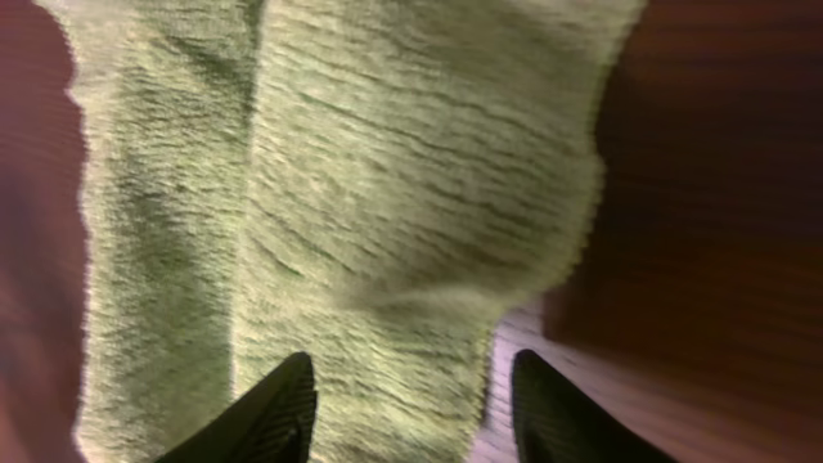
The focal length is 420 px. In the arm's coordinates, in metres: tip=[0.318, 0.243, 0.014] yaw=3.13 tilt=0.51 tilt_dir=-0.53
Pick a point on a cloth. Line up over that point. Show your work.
Cloth: at (343, 167)
Going straight down, the gripper lands at: (418, 370)
Offset right in the image ~ -0.011 m
Offset up in the image ~ 0.049 m
Image right, in the arm's axes = (cos(yaw), sin(yaw)) = (cos(3.13), sin(3.13)) = (-1.000, 0.012)
Image up, in the arm's axes = (-sin(yaw), cos(yaw)) = (-0.012, -1.000)
Move = offset right * image right + offset up * image up = -0.011 * (-1.000, 0.012) + 0.049 * (-0.012, -1.000) = (0.010, -0.049) m
Target = tip + move = (0.318, 0.243) + (0.010, -0.049) = (0.328, 0.194) m
Distance to move = sqrt(0.010**2 + (-0.049)**2) = 0.050 m
Lined up already (within 0.02 m)? 0.050 >= 0.02, so no
